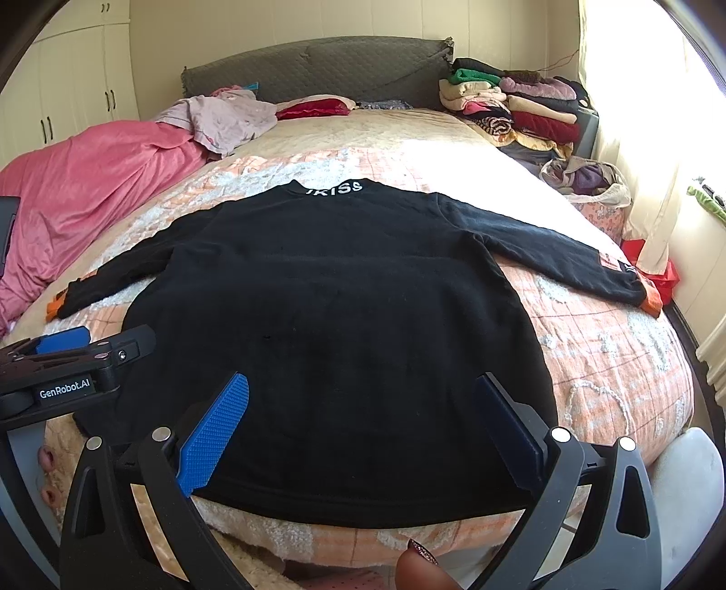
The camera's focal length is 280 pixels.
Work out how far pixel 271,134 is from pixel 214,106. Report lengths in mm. Best guess: 306 millimetres.
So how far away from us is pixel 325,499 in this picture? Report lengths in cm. I'd say 15.0 centimetres.
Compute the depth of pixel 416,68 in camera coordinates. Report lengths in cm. It's about 149.6 centimetres away.
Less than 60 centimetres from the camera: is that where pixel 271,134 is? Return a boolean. False
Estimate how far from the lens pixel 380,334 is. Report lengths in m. Approximately 0.231 metres.
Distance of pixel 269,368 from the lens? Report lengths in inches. That's 8.3 inches.
